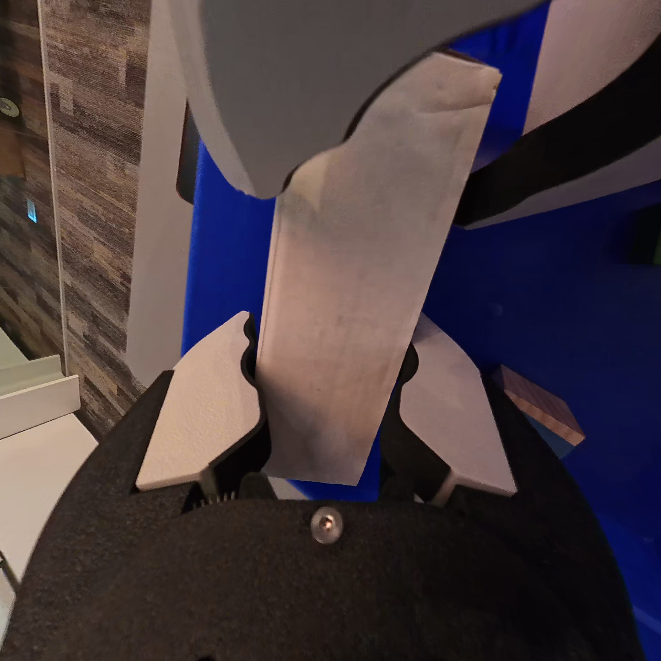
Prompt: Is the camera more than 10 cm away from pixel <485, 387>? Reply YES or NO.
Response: NO

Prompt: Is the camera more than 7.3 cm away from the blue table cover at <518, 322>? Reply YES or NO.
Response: YES

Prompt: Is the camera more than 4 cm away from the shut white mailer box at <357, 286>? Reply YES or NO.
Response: YES

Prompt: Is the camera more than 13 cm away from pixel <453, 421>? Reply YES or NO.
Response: NO

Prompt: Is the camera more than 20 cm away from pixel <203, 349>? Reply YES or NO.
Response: NO

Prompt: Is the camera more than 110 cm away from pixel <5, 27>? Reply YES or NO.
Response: YES

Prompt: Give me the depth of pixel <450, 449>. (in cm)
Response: roughly 6.7 cm

